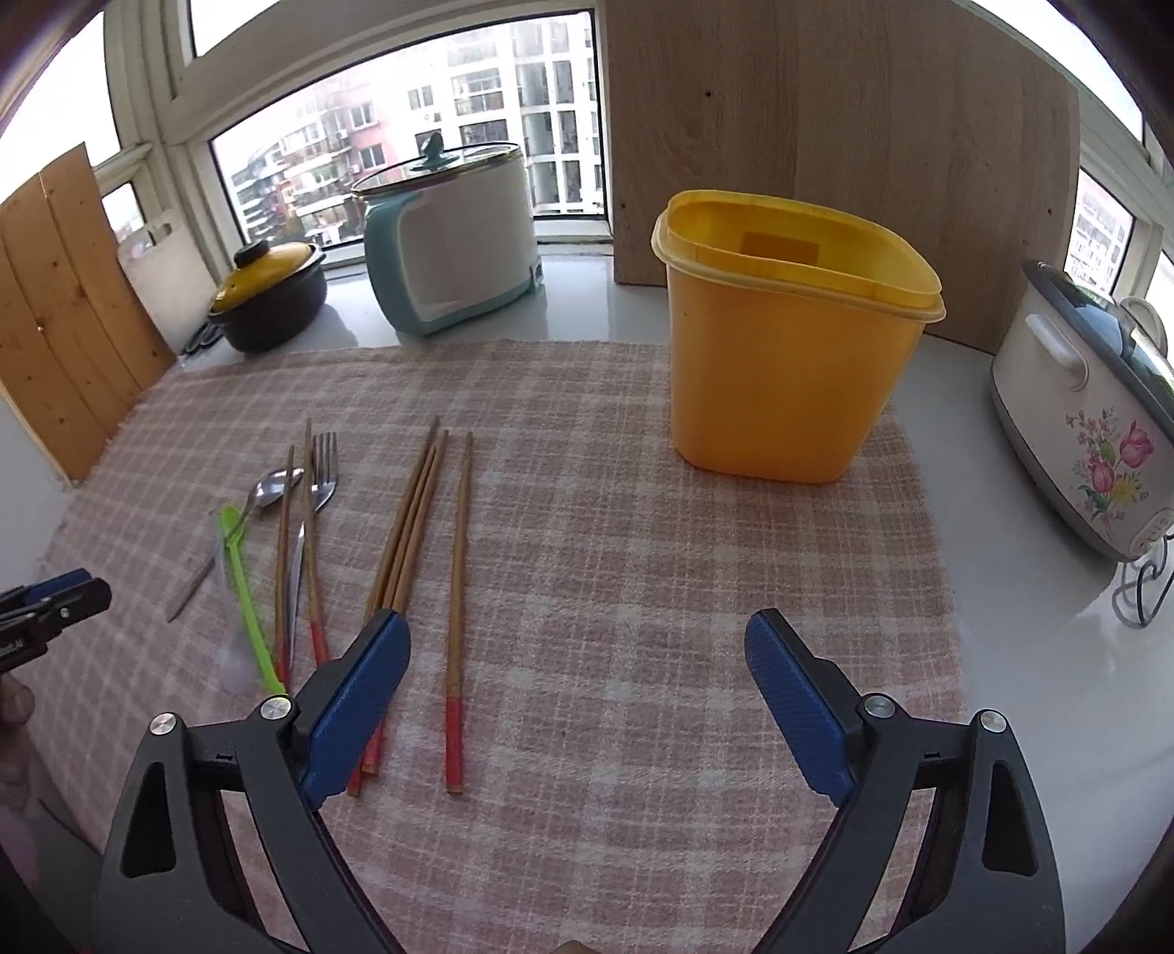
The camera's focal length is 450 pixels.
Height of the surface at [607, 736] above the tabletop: 0.0 cm
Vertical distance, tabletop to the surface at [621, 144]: 14.5 cm
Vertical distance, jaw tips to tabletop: 8.5 cm
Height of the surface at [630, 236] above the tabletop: 5.0 cm
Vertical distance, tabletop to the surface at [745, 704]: 0.0 cm
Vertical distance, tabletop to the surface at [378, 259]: 9.9 cm
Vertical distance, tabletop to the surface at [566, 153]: 10.2 cm
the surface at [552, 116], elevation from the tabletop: 16.2 cm
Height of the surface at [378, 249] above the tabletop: 10.6 cm
